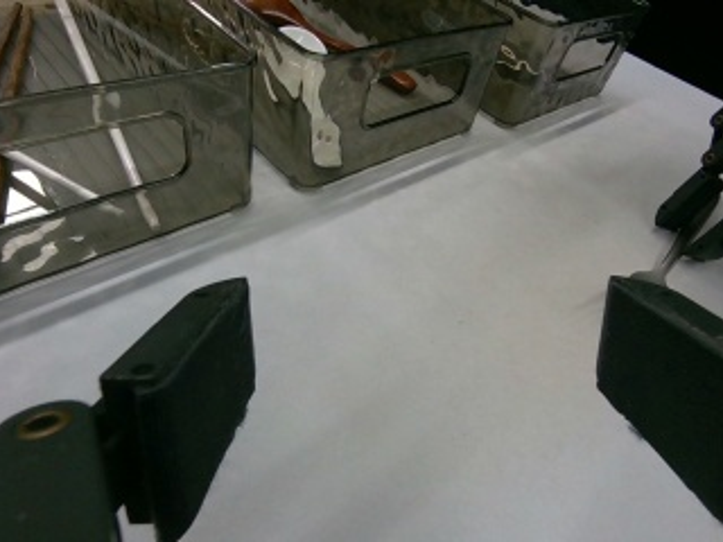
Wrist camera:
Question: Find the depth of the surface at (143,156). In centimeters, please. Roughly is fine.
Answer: 26 centimeters.

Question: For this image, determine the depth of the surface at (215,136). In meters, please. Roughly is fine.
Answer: 0.21 meters.

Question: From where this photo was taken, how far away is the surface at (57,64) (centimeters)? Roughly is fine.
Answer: 31 centimeters.

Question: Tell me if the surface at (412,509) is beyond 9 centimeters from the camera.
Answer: Yes.

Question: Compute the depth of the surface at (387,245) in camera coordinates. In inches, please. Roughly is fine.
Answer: 10 inches.

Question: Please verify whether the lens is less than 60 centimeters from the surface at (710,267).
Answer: Yes.

